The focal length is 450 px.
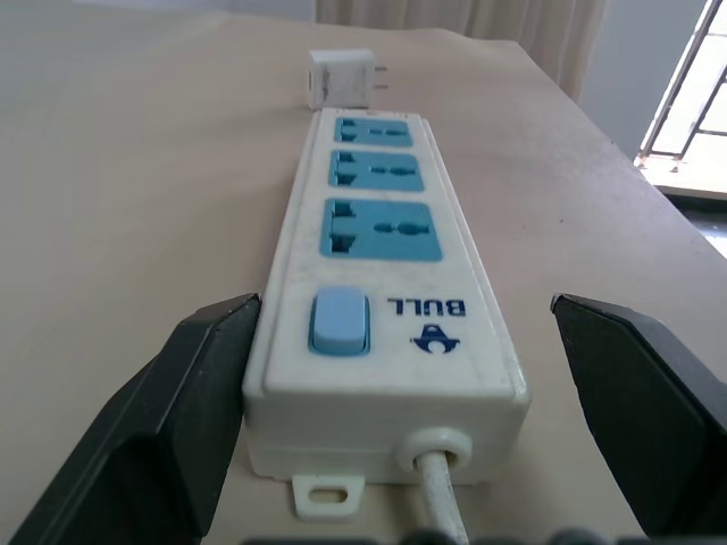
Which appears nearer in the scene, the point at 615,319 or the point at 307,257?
the point at 615,319

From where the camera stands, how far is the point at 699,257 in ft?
0.620

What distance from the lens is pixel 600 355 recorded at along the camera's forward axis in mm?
83

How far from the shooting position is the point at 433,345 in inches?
3.68

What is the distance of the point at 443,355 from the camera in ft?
0.300

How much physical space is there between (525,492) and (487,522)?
0.012 metres

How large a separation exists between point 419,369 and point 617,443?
0.037 m

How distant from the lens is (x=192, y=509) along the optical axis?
0.067m

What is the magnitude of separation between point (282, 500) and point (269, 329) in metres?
0.038

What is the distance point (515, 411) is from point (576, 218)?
0.150 meters

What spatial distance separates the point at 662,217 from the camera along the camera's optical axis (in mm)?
217

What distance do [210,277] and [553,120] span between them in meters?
0.276

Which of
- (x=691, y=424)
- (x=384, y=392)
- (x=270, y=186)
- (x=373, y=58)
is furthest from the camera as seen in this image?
(x=373, y=58)

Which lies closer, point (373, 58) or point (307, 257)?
point (307, 257)

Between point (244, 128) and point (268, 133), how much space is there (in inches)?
0.59

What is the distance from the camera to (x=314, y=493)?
0.323 feet

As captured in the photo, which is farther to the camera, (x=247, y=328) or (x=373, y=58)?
(x=373, y=58)

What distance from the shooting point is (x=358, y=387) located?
84 mm

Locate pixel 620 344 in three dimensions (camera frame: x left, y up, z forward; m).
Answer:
(-0.045, -0.012, 0.077)

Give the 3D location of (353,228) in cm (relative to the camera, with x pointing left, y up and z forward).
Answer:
(0.3, 1.3, 13.1)

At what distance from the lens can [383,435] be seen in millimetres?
91

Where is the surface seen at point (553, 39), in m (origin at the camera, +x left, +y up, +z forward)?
(-0.438, 0.544, 1.019)

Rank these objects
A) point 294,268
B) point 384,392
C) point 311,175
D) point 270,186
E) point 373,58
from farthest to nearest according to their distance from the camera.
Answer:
point 373,58 → point 270,186 → point 311,175 → point 294,268 → point 384,392
